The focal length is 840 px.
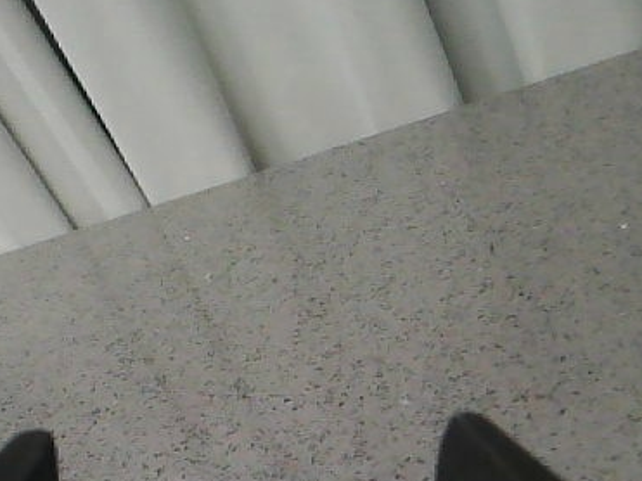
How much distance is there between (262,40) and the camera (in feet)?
2.08

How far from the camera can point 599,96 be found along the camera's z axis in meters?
0.57

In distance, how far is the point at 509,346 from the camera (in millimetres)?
404

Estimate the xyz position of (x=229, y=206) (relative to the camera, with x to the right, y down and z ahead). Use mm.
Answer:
(-69, -26, 635)

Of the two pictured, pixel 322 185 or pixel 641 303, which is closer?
pixel 641 303

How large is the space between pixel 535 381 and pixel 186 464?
0.17 m

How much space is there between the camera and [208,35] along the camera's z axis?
635 mm

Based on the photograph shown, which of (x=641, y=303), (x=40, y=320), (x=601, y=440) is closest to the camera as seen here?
(x=601, y=440)

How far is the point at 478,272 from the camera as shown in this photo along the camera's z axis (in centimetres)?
45.9

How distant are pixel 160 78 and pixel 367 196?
18.6 centimetres

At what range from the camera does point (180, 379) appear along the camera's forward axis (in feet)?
1.56

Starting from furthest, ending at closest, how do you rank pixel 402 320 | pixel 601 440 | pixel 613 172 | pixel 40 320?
1. pixel 40 320
2. pixel 613 172
3. pixel 402 320
4. pixel 601 440

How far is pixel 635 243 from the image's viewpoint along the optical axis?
1.422ft

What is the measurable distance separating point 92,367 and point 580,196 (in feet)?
1.00

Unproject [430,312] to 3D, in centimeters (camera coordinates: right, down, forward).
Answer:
(5.6, 3.7, 44.6)

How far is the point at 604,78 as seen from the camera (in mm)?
582

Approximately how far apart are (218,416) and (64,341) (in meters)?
0.17

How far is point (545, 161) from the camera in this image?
0.53 m

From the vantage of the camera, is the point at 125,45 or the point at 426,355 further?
the point at 125,45

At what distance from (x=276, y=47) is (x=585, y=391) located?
1.211ft

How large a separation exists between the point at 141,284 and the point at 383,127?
21.4 centimetres

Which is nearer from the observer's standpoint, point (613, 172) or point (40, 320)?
point (613, 172)

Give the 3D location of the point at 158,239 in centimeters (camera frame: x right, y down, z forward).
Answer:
(-12.4, -0.1, 63.6)
